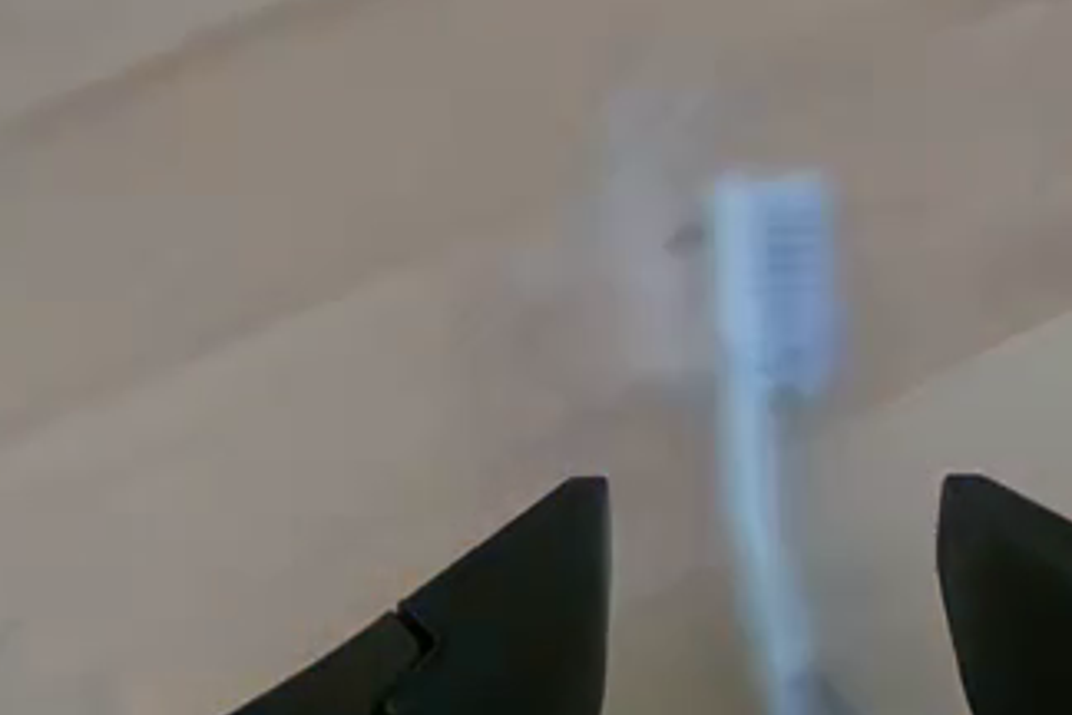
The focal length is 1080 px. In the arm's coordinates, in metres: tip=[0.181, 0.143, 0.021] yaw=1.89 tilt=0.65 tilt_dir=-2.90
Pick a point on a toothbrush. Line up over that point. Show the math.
Toothbrush: pixel (769, 428)
Spot straight below the gripper: (731, 547)
Offset right in the picture ≈ 0.006 m
Offset up in the picture ≈ 0.016 m
Picture right, in the arm's axes = (cos(yaw), sin(yaw)) = (cos(1.89), sin(1.89)) = (-0.314, 0.949)
Picture up, in the arm's axes = (-sin(yaw), cos(yaw)) = (-0.949, -0.314)
Move = offset right × picture right + offset up × picture up = 0.006 × (-0.314, 0.949) + 0.016 × (-0.949, -0.314) = (-0.017, 0.001) m
Goal = tip + move = (0.181, 0.143) + (-0.017, 0.001) = (0.164, 0.144) m
Distance to move = √((-0.017)² + 0.001²) = 0.017 m
Already lined up (within 0.02 m)? 0.017 < 0.02, so yes
